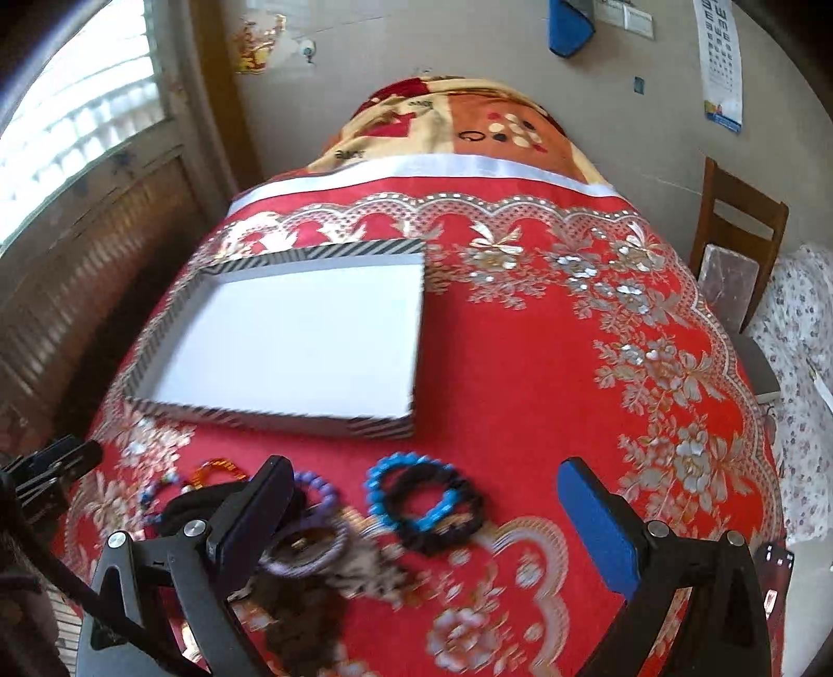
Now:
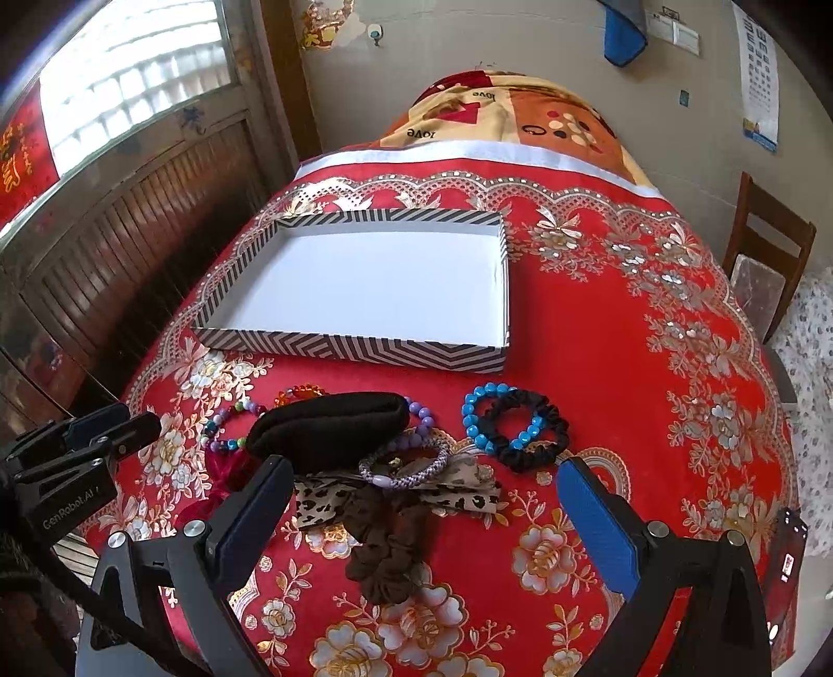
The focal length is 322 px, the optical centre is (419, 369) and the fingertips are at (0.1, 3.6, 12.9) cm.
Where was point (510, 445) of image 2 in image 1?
[416, 526]
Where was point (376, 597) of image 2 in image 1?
[291, 672]
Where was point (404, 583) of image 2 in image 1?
[314, 661]
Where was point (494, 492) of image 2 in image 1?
[397, 578]
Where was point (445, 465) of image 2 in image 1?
[342, 551]
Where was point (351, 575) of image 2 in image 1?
[270, 648]
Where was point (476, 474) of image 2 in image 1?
[376, 560]
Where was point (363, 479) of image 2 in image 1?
[263, 565]
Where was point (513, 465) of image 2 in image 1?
[419, 549]
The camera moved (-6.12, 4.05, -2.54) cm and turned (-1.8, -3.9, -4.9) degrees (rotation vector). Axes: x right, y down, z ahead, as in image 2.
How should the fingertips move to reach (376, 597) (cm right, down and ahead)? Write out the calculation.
Same point in image 1: (291, 672)
Lens distortion: too large to triangulate
Depth ≈ 15.8 cm
Right of the camera ≈ -2.6 cm
Down from the camera ≈ 13.8 cm
Offset = (right, down, depth) - fingertips = (-2.6, 13.8, 15.8) - (0.1, 3.6, 12.9) = (-2.7, 10.2, 2.9) cm
Is that point where the fingertips would close? no
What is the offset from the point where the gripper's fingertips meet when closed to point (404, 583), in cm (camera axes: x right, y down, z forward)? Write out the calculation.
Same point in image 1: (314, 661)
Lens distortion: too large to triangulate
Depth ≈ 16.3 cm
Right of the camera ≈ -0.9 cm
Down from the camera ≈ 12.9 cm
Offset = (right, down, depth) - fingertips = (-0.9, 12.9, 16.3) - (0.1, 3.6, 12.9) = (-1.0, 9.3, 3.4) cm
Is that point where the fingertips would close? no
